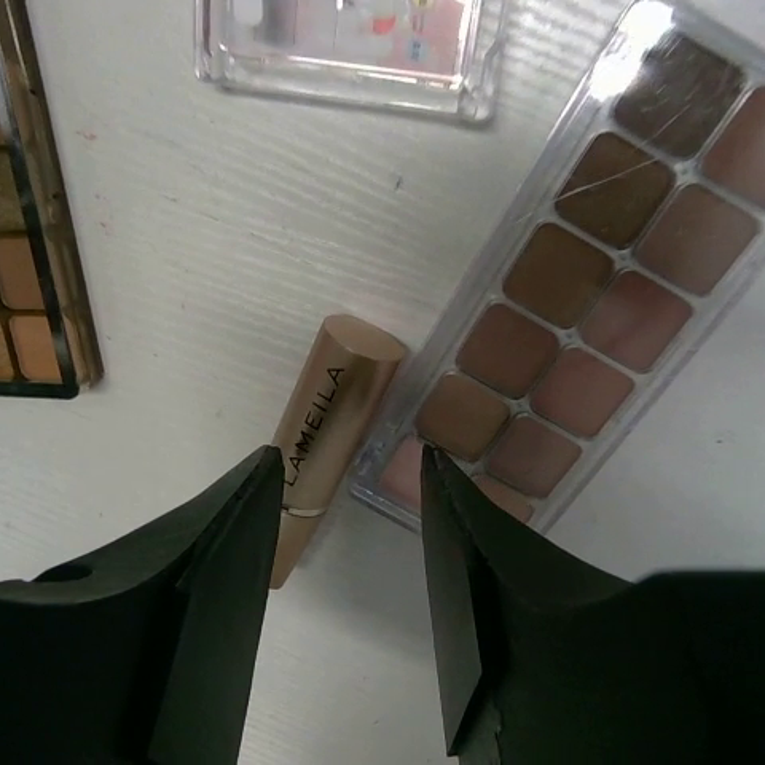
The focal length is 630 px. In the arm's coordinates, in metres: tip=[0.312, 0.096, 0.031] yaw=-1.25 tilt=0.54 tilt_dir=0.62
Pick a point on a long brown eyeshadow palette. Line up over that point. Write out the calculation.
Long brown eyeshadow palette: pixel (692, 150)
Where the gripper would land: (357, 446)
Offset right in the picture ≈ 0.070 m
Offset up in the picture ≈ 0.070 m
Picture right, in the arm's axes = (cos(yaw), sin(yaw)) = (cos(-1.25), sin(-1.25)) = (0.315, -0.949)
Picture up, in the arm's axes = (-sin(yaw), cos(yaw)) = (0.949, 0.315)
Move = offset right × picture right + offset up × picture up = 0.070 × (0.315, -0.949) + 0.070 × (0.949, 0.315) = (0.088, -0.044) m
New position = tip + move = (0.312, 0.096) + (0.088, -0.044) = (0.400, 0.052) m
Length of the move = √(0.088² + (-0.044)²) = 0.098 m
Lined up already (within 0.02 m)? 0.098 ≥ 0.02, so no
